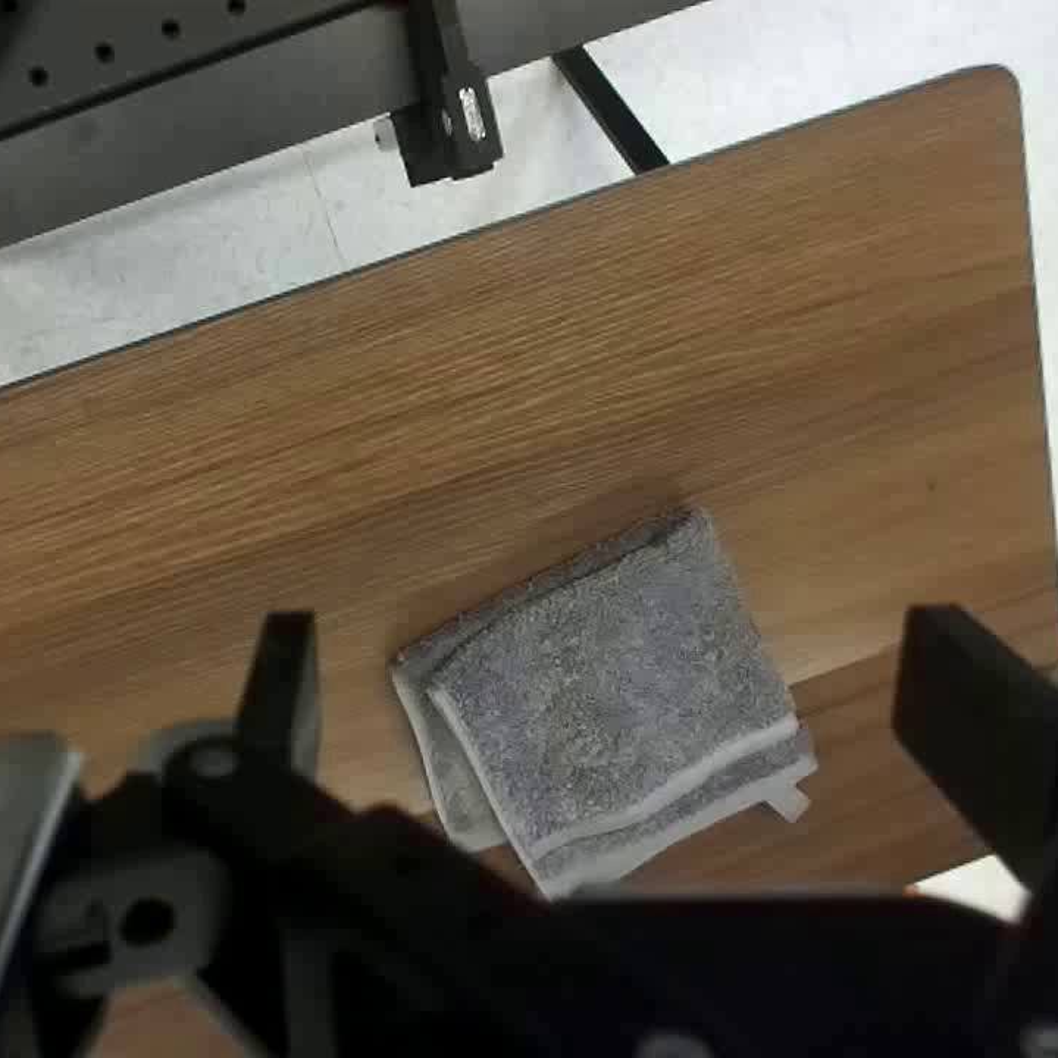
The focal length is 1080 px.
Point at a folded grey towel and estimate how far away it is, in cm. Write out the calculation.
Location: (622, 706)
Edges: (434, 801), (765, 649)
Apparent size = √((765 − 434)² + (801 − 649)²) = 364 px
Real size ≈ 19.5 cm
Depth = focal length × real size / apparent size = 1080 × 19.5 / 364 = 57.9 cm
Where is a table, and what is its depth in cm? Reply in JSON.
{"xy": [432, 428], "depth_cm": 51.9}
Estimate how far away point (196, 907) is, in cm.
11.4
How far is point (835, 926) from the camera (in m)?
0.092
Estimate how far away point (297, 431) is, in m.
0.508
